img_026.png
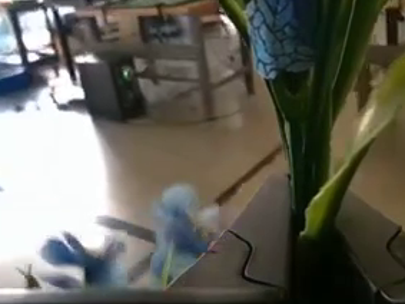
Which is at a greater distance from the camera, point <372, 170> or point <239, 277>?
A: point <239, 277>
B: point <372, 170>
B
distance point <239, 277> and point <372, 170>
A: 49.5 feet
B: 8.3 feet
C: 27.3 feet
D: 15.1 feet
B
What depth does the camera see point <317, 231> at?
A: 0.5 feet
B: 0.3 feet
B
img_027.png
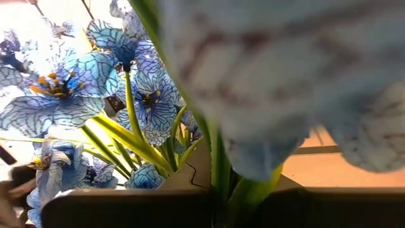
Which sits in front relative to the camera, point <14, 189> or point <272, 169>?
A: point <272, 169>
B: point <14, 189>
A
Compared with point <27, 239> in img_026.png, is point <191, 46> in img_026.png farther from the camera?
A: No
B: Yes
B
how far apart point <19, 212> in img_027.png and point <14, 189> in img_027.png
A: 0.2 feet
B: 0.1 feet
B
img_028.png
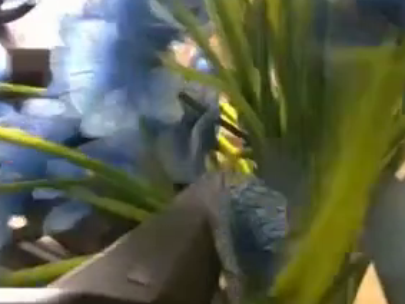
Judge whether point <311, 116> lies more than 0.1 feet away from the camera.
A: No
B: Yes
B
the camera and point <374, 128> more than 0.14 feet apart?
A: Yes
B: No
A
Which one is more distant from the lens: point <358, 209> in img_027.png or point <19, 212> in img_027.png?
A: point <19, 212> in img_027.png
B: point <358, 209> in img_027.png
A
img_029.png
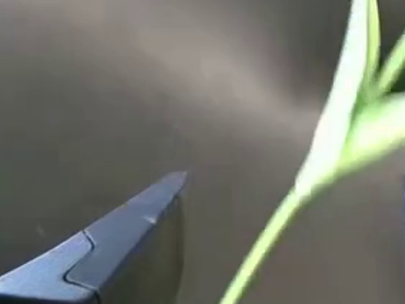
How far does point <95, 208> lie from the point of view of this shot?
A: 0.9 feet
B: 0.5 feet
A
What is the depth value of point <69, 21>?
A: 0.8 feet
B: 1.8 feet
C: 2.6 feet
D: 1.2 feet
A
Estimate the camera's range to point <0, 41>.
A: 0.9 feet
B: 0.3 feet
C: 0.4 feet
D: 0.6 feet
A
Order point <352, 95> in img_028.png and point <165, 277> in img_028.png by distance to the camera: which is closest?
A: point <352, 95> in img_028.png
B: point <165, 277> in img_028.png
B
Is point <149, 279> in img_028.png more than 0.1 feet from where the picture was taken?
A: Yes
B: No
A
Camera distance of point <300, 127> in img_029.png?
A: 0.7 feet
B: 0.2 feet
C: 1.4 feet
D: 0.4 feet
A
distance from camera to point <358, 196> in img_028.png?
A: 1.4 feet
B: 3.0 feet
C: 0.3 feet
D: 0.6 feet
C
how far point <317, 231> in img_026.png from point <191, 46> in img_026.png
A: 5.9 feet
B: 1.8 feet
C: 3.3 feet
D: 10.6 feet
D
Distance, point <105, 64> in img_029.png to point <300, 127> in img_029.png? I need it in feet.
0.3 feet.
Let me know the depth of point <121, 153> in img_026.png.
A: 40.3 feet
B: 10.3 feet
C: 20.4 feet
B
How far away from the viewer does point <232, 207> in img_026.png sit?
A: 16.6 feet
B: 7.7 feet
B
